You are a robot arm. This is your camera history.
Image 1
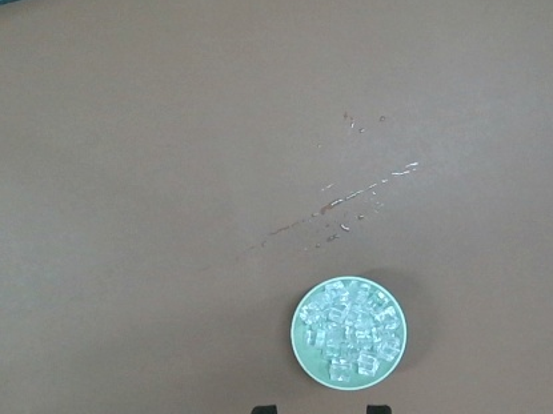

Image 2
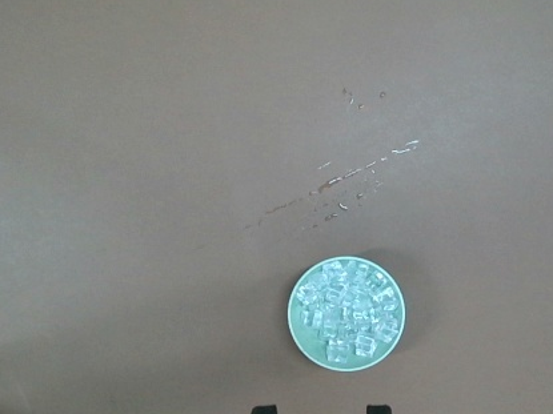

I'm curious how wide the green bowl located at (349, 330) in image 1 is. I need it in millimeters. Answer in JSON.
{"value_mm": 137}
